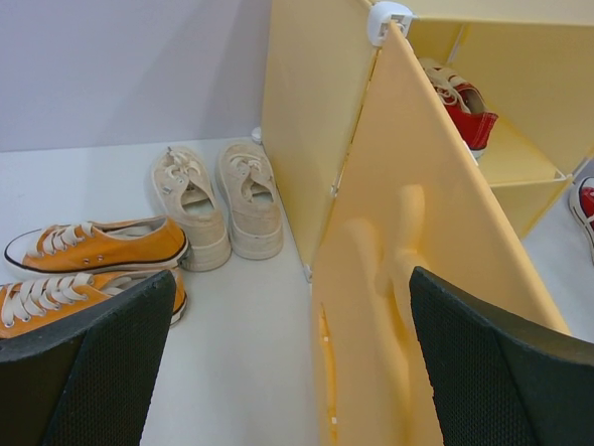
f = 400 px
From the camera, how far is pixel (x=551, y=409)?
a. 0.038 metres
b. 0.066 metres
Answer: b. 0.066 metres
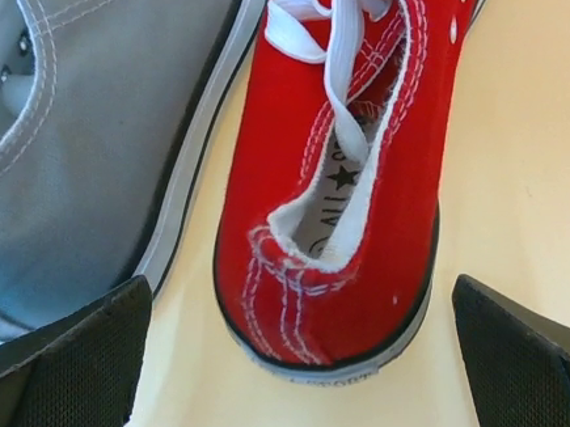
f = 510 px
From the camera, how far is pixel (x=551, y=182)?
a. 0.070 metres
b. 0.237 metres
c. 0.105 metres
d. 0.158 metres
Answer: d. 0.158 metres
